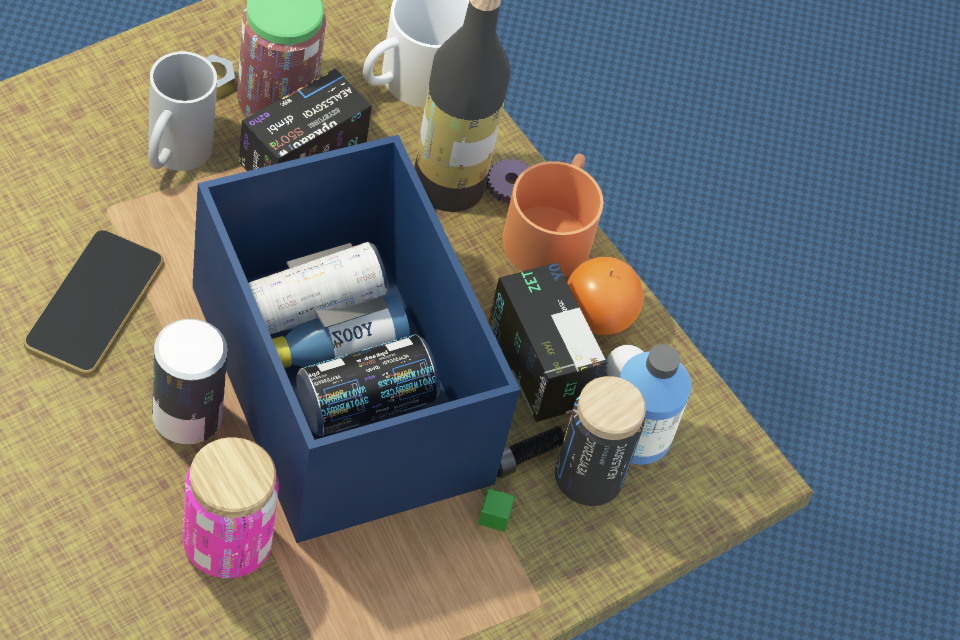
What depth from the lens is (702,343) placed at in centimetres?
340.6

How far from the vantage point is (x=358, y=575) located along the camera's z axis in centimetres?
218.1

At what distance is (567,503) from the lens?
225.3 cm

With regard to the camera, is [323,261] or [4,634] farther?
[323,261]

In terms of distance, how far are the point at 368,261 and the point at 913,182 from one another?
158.4cm

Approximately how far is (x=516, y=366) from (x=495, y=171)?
9.56 inches

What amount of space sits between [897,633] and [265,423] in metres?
1.293

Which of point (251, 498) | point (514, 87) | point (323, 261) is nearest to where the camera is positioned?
point (251, 498)

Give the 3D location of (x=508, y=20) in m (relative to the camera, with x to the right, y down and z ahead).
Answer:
(0.044, -0.466, 3.700)

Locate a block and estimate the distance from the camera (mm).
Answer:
[496,510], 2208 mm

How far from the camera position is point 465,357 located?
2214 millimetres

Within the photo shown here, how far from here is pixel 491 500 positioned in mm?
2213

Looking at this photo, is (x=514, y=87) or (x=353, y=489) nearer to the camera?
(x=353, y=489)

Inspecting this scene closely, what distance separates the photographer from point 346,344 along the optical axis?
89.18 inches

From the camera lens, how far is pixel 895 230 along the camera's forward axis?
356.7 cm

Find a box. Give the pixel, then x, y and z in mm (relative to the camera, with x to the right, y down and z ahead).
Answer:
[545,339], at (62, 19, 2260)

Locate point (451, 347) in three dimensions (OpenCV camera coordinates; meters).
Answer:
(-0.027, 0.026, 2.246)

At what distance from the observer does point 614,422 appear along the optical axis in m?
2.149

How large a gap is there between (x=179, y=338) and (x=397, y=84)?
0.462 meters
